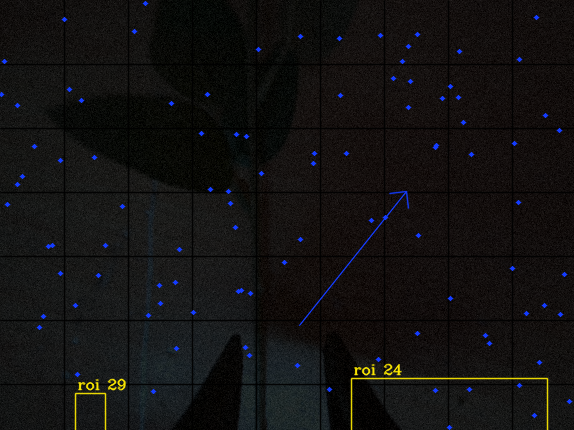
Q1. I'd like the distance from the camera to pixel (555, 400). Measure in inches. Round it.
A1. 4 in.

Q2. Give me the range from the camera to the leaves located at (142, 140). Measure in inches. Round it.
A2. 3 in.

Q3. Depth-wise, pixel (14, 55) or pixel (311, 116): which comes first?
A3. Pixel (311, 116).

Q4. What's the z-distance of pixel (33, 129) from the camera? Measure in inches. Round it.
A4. 5 in.

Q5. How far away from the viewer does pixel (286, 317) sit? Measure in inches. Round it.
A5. 4 in.

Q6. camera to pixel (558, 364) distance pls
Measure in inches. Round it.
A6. 4 in.

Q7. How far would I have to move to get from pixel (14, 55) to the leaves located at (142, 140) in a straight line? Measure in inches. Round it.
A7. 5 in.

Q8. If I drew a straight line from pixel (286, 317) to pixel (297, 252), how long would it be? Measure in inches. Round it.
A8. 1 in.

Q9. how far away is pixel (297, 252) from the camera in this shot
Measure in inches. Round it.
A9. 4 in.

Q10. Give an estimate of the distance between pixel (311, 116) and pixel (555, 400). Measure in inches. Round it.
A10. 6 in.

